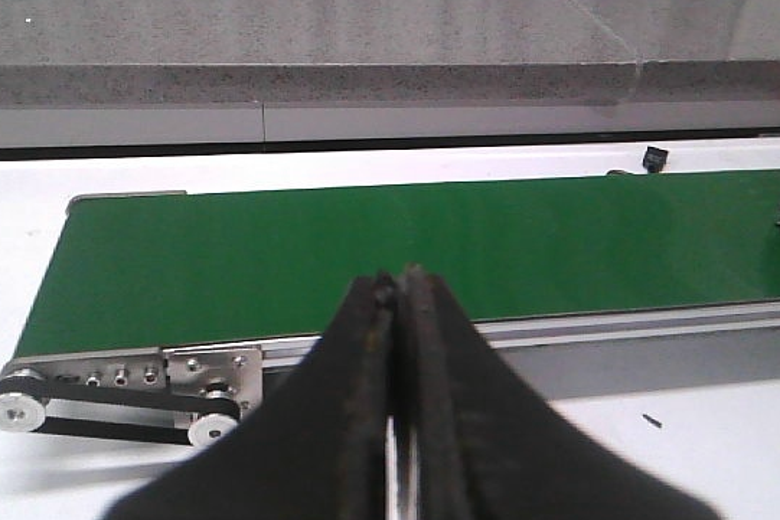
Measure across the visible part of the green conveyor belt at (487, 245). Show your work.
Actual span ≈ 48.5 cm
Endpoints: (45, 278), (773, 225)
Span in the image = √((773 - 45)² + (278 - 225)²) = 730 px
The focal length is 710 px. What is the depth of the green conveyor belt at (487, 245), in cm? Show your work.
Distance = focal length × actual span / span in the image = 710 × 48.5 / 730 = 47.2 cm
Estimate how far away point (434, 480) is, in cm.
7.0
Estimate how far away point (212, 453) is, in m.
0.066
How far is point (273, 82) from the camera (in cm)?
65.6
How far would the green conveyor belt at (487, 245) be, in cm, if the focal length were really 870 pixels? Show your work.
Distance = focal length × actual span / span in the image = 870 × 48.5 / 730 = 57.8 cm
